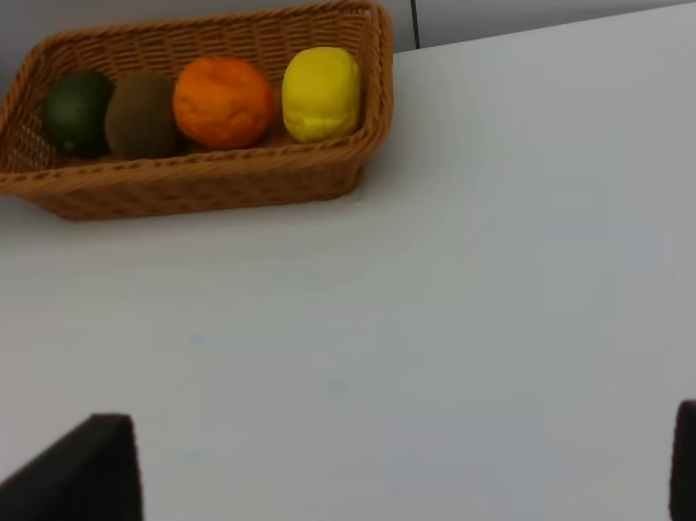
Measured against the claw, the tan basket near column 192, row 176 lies left.
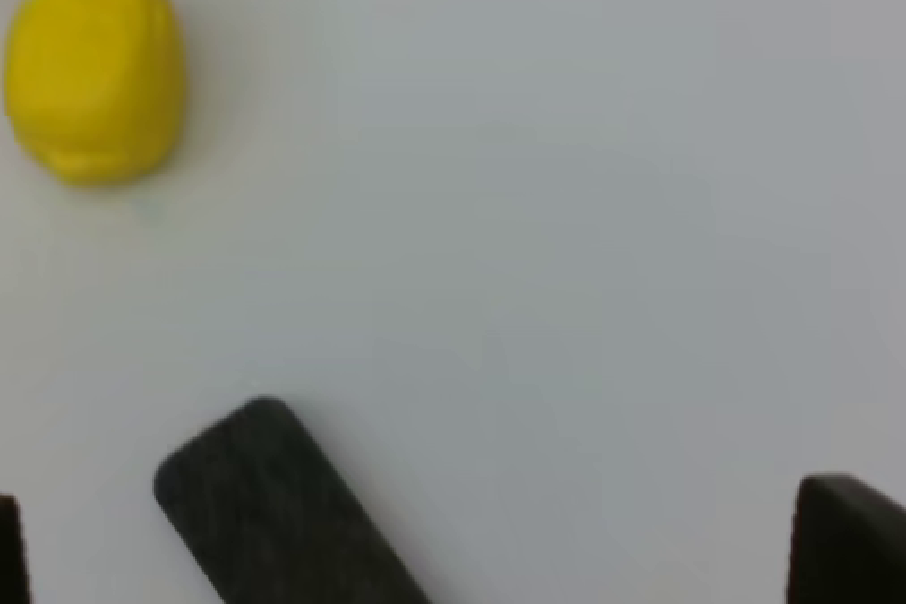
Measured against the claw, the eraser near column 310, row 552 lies left.
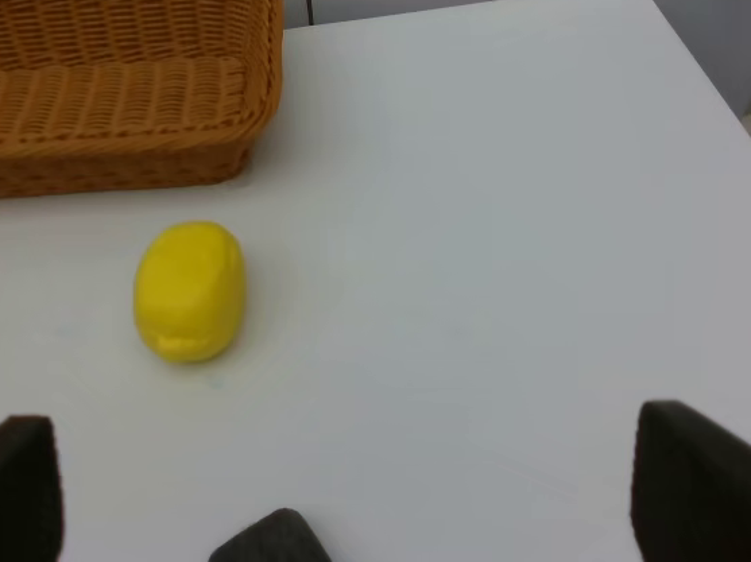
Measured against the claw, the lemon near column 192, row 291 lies left.
